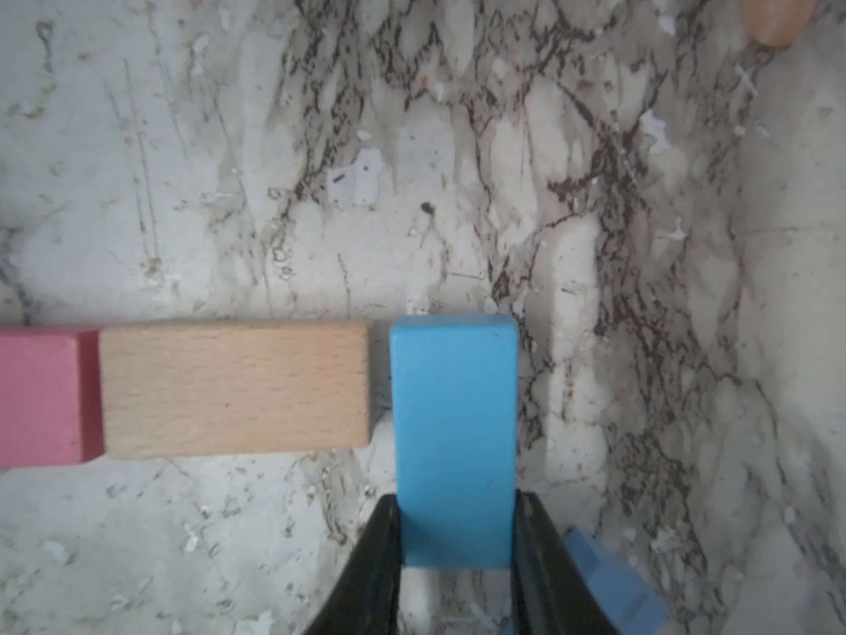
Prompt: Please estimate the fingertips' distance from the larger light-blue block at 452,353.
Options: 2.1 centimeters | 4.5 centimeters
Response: 4.5 centimeters

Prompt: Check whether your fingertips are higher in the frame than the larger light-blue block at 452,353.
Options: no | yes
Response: no

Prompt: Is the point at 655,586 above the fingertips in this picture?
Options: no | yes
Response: no

